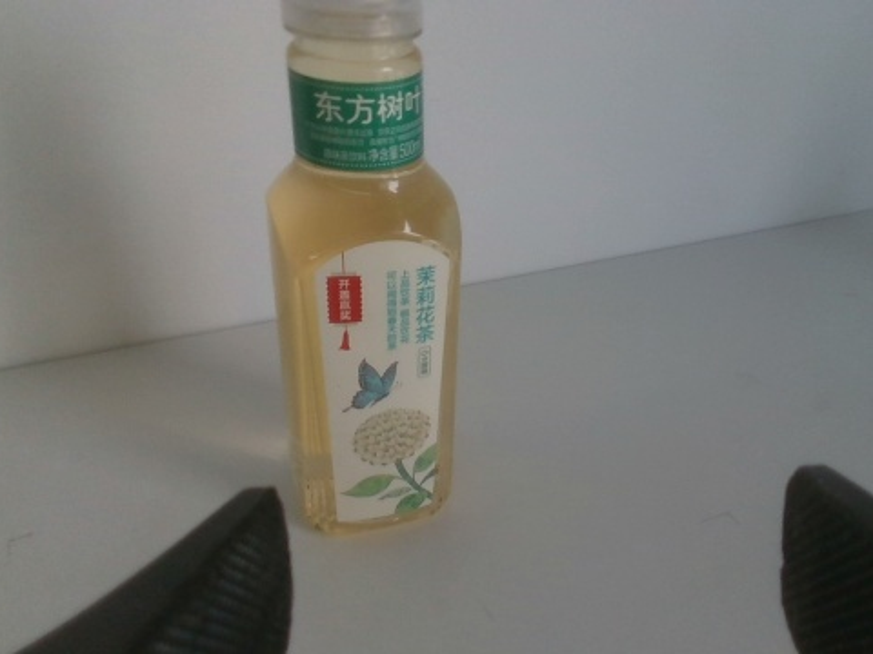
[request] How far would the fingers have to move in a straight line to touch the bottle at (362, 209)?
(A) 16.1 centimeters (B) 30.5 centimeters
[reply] (A) 16.1 centimeters
